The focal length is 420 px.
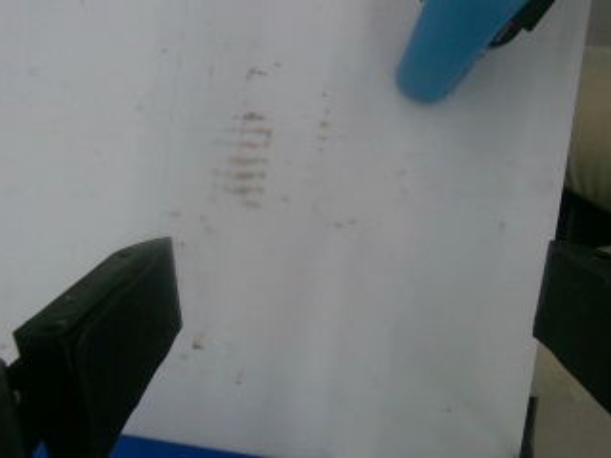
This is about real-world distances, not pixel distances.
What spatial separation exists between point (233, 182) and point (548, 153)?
0.790 feet

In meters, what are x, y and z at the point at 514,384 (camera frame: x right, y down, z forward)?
(0.162, 0.121, 0.315)

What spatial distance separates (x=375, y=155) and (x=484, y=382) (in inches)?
7.67

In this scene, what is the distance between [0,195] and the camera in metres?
0.334

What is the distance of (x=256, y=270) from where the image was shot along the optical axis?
1.057 ft

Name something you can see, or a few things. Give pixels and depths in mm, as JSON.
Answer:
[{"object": "bottle", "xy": [451, 48], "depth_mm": 224}]

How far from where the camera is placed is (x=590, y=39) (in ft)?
3.201

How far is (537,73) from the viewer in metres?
0.307

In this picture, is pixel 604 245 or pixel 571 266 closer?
pixel 571 266

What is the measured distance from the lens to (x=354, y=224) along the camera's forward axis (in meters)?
0.317

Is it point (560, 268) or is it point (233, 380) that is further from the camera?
point (233, 380)

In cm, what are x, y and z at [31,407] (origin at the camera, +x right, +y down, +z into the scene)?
(-4.1, 2.7, 6.2)

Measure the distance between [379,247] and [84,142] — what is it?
0.243 m

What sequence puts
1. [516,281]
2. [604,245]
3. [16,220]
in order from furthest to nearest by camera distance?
[604,245], [16,220], [516,281]

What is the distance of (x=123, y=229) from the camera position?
32.8cm

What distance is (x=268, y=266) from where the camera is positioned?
12.66 inches

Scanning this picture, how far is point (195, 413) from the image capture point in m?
0.329

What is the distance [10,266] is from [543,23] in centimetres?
45.5
